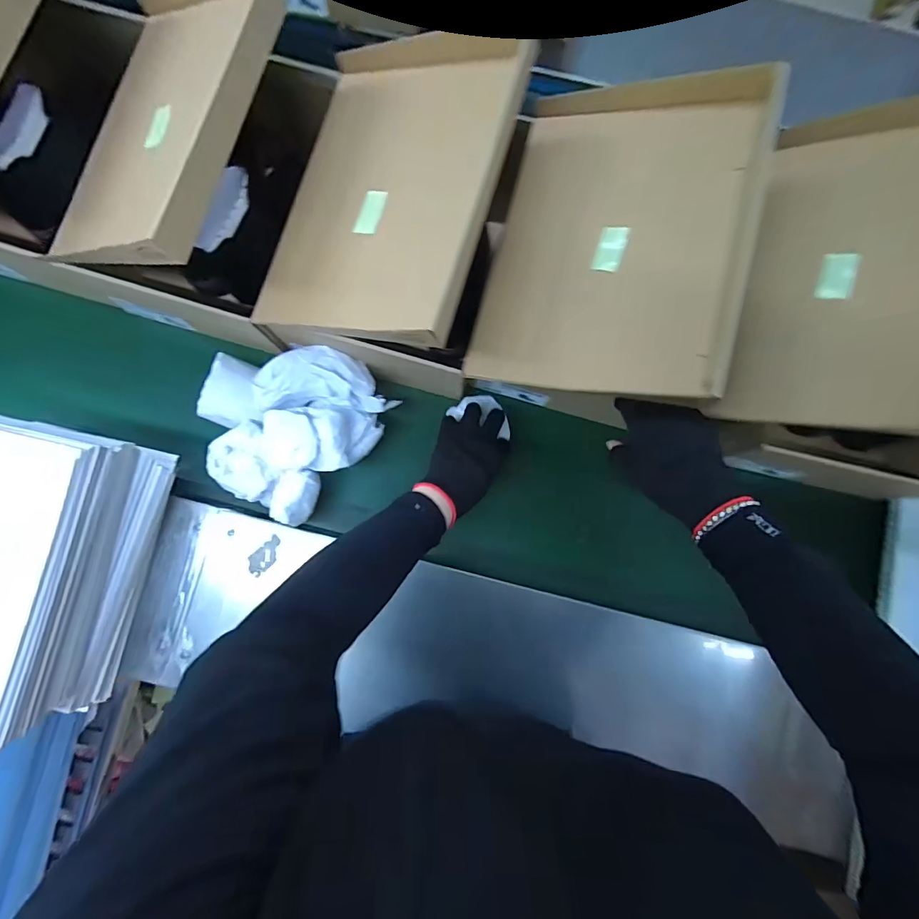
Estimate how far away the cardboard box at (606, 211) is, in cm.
47.5
